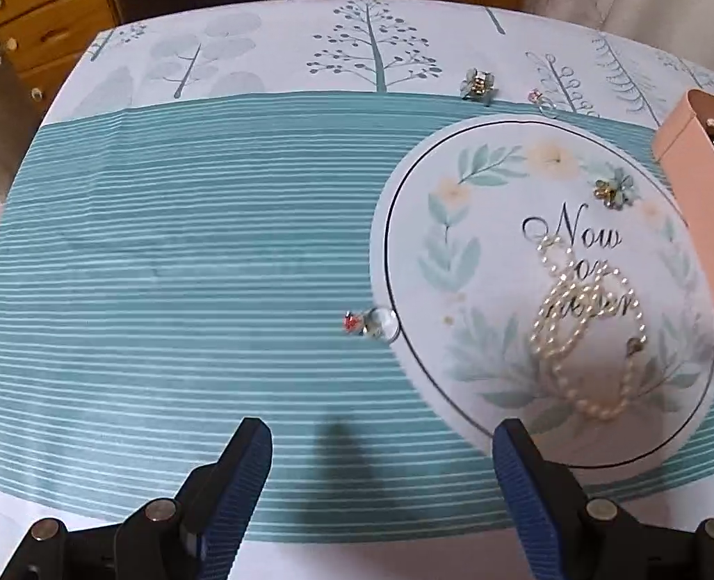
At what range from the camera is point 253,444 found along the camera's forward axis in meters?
0.10

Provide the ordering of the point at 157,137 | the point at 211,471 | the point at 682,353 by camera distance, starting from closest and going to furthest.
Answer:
the point at 211,471 → the point at 682,353 → the point at 157,137

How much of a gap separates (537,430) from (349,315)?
0.10m

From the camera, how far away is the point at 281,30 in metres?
0.28

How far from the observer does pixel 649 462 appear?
6.05 inches

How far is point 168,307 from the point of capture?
181mm

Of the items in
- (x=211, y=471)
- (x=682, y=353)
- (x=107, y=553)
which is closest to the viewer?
(x=107, y=553)

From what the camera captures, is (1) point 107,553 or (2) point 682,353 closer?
(1) point 107,553

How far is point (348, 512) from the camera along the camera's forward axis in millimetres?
147

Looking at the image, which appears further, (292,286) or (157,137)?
(157,137)

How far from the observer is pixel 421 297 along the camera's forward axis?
18.6 cm

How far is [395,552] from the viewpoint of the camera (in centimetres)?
14.1

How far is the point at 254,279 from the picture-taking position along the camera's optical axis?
0.19 metres

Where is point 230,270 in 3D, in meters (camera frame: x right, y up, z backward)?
(-0.058, 0.009, -0.189)

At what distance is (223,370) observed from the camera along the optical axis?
0.557 ft

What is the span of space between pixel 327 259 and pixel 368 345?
45 mm

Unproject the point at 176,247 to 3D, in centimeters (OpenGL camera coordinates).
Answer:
(-8.8, 2.1, -19.4)

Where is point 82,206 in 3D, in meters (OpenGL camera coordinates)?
(-0.158, 0.049, -0.205)

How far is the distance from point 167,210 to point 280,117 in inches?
3.32

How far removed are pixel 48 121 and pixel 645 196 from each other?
420mm

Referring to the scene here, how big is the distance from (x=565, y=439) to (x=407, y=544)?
3.18 inches

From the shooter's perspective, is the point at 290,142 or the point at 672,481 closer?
the point at 672,481

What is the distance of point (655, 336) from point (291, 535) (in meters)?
0.20
